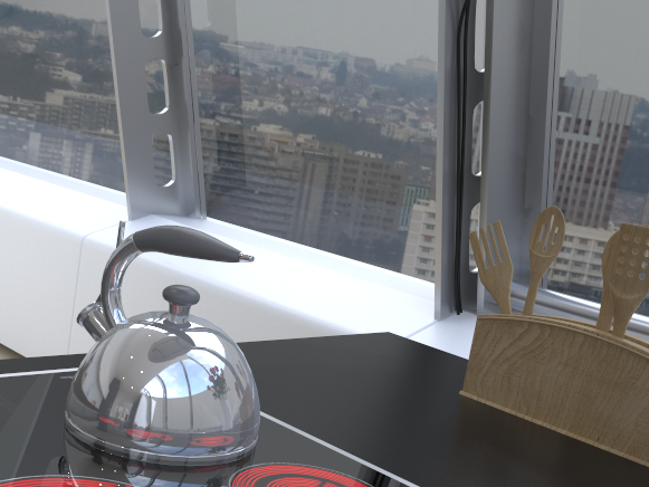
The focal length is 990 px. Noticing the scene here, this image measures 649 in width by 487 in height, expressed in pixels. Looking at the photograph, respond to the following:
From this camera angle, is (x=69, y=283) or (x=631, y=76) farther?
(x=69, y=283)

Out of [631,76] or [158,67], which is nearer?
[631,76]

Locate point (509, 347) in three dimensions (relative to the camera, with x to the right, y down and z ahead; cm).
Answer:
(27, 15, 145)

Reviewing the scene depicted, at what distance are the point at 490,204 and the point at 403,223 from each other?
0.55 m

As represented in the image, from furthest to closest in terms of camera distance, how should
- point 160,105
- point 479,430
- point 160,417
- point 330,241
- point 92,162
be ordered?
point 92,162 → point 160,105 → point 330,241 → point 479,430 → point 160,417

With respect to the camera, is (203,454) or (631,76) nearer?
(203,454)

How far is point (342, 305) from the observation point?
3043 millimetres

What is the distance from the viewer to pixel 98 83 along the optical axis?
437 cm

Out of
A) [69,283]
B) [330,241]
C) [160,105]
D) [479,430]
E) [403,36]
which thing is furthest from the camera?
[160,105]

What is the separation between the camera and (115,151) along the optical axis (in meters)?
4.42

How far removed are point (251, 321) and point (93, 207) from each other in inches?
50.7

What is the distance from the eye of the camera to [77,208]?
411cm

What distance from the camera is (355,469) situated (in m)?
1.08

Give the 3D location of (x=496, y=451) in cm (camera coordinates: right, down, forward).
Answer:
(21, 26, 124)

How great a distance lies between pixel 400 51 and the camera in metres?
3.15

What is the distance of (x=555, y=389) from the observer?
1395 millimetres

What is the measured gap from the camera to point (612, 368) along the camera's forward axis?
1.34m

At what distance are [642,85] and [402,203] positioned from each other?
0.92 meters

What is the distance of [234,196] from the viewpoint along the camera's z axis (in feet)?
12.8

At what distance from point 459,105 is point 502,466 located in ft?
5.46

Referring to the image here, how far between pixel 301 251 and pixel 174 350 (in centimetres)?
260

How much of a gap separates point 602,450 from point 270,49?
2489 millimetres

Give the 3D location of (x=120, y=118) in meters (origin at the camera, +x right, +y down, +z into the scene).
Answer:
(-0.78, -0.48, 3.79)
